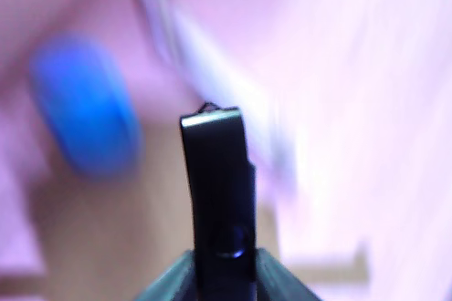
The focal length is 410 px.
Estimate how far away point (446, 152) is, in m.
0.224
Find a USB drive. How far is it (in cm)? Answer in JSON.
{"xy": [219, 213], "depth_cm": 11.4}
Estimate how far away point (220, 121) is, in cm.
10.6
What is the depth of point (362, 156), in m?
0.223
